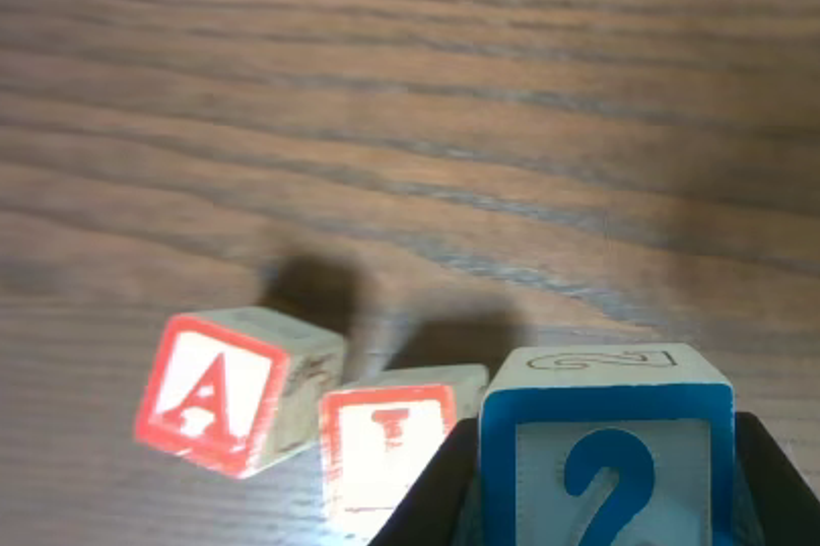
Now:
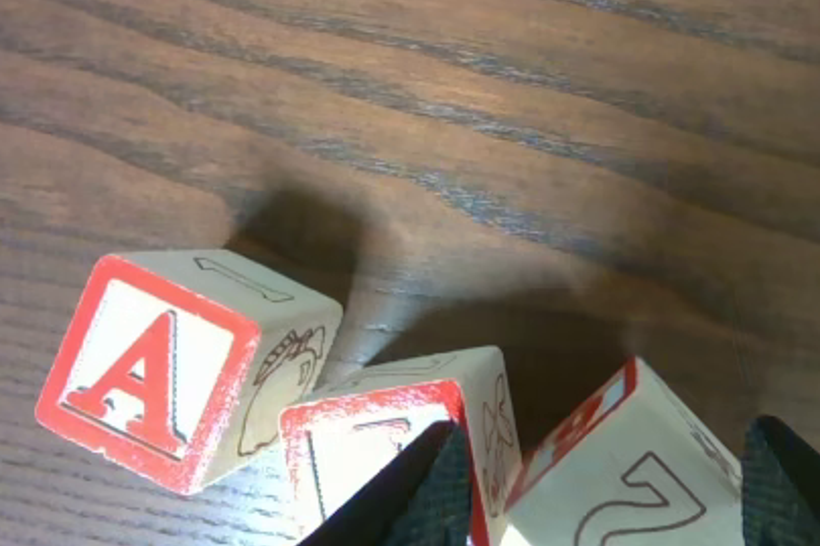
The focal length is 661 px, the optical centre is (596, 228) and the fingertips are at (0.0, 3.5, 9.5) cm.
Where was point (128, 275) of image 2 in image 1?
[192, 326]
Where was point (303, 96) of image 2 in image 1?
[305, 188]
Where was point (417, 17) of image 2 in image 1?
[381, 121]
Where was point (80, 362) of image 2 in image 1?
[163, 391]
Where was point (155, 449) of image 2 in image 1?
[220, 448]
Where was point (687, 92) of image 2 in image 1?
[581, 154]
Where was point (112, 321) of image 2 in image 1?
[184, 360]
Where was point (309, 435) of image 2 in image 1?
[340, 417]
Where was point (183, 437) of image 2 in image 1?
[240, 438]
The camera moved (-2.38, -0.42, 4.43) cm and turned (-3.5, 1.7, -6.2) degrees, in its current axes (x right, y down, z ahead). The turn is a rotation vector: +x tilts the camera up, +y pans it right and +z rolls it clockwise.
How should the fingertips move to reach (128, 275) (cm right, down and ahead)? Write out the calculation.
Match in image 1: (192, 326)
Lens distortion: small
With the camera's turn undone = (192, 326) rotated by (3.5, -1.7, 6.2) degrees = (161, 241)
Shift in y = 241 - 275 = -34 px
Pixels from centre = 241 - 228 = 13 px
Depth = (focal length * move down - pixels from centre * move ahead) / shift = (661 * (-0.42) - 13 * 4.43) / (-34) = (-277.62 - 57.59) / (-34) = -335.21 / (-34) = 9.9 cm
Right of the camera = (x - centre x) * depth / focal length = (128 - 596) * 9.9 / 661 = -7.0 cm
Down from the camera = (y - centre y) * depth / focal length = (275 - 228) * 9.9 / 661 = 0.7 cm
From the fingertips = (right, down, depth) - fingertips = (-7.0, 0.7, 9.9) - (0.0, 3.5, 9.5) = (-7.0, -2.8, 0.4) cm
Between the fingers? no
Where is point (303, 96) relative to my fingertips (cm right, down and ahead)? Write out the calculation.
Match in image 1: (305, 188)
Lens distortion: small
With the camera's turn undone = (305, 188) rotated by (3.5, -1.7, 6.2) degrees = (288, 114)
Shift in y = 114 - 96 = 18 px
Pixels from centre = 114 - 228 = -114 px
Depth = (focal length * move down - pixels from centre * move ahead) / shift = (661 * (-0.42) - (-114) * 4.43) / 18 = (-277.62 - (-505.02)) / 18 = 227.4 / 18 = 12.6 cm
Right of the camera = (x - centre x) * depth / focal length = (303 - 596) * 12.6 / 661 = -5.6 cm
Down from the camera = (y - centre y) * depth / focal length = (96 - 228) * 12.6 / 661 = -2.5 cm
From the fingertips = (right, down, depth) - fingertips = (-5.6, -2.5, 12.6) - (0.0, 3.5, 9.5) = (-5.6, -6.0, 3.1) cm
Between the fingers? no
